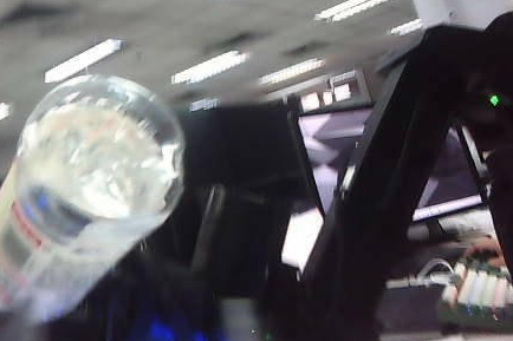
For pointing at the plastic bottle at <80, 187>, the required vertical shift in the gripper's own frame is down.
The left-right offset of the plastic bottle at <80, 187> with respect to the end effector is 0.03 m to the left.
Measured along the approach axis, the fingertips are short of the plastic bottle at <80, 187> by 0.09 m.
